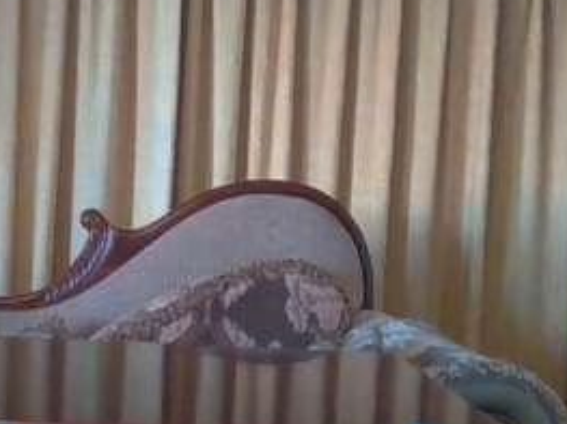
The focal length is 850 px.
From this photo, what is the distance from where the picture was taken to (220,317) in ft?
7.039

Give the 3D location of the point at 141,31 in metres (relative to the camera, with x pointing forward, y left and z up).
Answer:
(2.905, 0.494, 0.626)

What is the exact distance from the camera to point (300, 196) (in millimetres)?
2444

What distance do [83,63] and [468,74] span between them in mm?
1368

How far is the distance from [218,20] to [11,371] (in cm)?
217.7

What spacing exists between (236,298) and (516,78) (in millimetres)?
1556

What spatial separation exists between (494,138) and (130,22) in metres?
1.362

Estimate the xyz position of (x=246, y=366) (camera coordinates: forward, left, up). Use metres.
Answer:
(1.094, 0.049, -0.202)

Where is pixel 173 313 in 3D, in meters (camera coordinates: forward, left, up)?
(2.148, 0.284, -0.260)

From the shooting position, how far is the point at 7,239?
2834 millimetres

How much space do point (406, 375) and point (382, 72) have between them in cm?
210.1

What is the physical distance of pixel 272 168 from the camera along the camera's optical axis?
3009 mm

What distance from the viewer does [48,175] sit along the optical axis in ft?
9.369

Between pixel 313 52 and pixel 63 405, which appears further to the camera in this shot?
pixel 313 52

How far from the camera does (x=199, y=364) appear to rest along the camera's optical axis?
1.075m

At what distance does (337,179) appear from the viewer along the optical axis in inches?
120.77

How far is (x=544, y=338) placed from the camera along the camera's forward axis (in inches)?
126.11

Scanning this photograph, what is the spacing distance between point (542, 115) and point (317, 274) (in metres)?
1.378

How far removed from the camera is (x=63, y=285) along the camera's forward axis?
7.728ft
